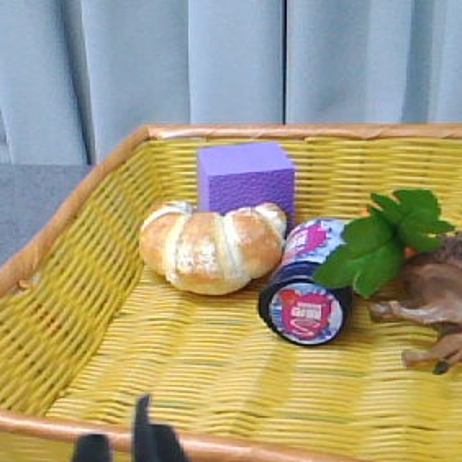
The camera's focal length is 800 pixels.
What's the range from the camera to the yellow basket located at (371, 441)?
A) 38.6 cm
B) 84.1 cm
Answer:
A
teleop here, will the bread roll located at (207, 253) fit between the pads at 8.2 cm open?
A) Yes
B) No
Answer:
A
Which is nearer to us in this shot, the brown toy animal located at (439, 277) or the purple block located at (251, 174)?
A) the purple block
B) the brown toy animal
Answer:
B
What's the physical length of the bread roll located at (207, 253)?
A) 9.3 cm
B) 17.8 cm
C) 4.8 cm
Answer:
A
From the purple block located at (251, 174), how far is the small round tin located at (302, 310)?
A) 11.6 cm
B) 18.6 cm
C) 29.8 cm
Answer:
A
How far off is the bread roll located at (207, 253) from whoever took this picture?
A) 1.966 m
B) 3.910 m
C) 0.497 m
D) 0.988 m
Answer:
C
